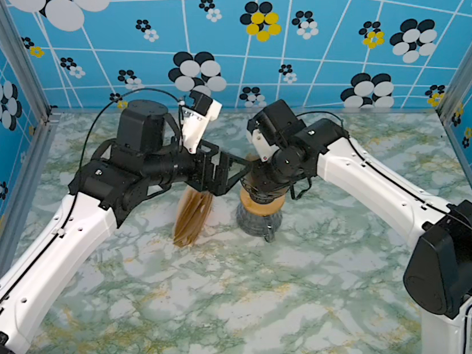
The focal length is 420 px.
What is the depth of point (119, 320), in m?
0.860
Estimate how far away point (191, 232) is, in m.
0.927
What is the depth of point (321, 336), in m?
0.836
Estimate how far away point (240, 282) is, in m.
0.908
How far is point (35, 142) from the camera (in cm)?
122.6
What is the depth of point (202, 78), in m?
1.191
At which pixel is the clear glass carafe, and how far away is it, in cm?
(267, 226), 90.1 cm
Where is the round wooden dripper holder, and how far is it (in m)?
(262, 210), 0.904 m
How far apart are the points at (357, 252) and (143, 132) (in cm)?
62.5
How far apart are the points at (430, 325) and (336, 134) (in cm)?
29.6
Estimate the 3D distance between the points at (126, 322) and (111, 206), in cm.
45.1
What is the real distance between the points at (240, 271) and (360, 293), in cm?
25.9
